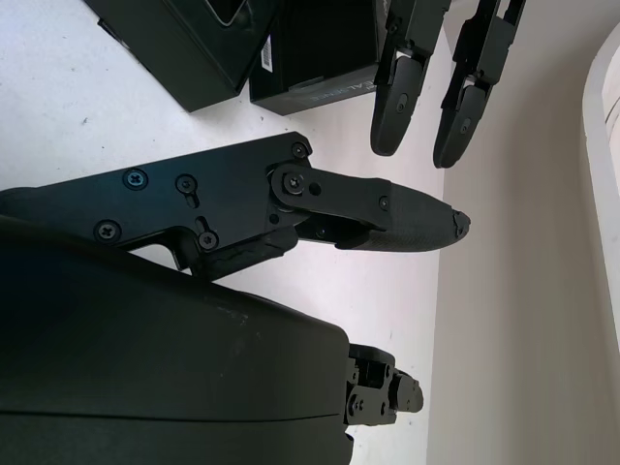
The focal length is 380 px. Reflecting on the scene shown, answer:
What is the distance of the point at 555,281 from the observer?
697 mm

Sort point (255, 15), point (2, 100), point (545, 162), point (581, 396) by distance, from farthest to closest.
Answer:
point (545, 162) → point (581, 396) → point (255, 15) → point (2, 100)

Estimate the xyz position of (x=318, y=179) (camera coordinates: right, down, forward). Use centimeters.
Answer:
(0.0, -1.3, 8.9)

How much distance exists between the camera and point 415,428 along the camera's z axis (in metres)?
0.494

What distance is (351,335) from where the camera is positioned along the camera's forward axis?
35.6 centimetres

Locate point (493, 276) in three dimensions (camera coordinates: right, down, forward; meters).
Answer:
(0.350, 0.086, 0.757)

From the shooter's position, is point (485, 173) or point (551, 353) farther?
point (485, 173)

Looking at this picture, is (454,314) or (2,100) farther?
(454,314)

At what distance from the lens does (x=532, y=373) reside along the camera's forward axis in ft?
2.156

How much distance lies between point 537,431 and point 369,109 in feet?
1.923

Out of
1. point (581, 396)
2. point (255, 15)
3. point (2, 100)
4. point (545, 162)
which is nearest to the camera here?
point (2, 100)

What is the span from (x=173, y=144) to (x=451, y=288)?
2.301ft

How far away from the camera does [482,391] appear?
68.5 cm

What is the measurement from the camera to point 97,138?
16.8cm

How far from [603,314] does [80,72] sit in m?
0.731

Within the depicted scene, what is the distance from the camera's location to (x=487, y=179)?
841 mm

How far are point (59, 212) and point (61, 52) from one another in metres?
0.130

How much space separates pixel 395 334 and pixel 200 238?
403mm

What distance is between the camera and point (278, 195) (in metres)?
0.083

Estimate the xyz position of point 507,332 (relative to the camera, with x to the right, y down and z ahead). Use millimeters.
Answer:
(351, 185, 703)

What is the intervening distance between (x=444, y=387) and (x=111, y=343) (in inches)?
30.23

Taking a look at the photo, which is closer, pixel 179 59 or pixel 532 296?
pixel 179 59

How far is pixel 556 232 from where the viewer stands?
0.730 metres
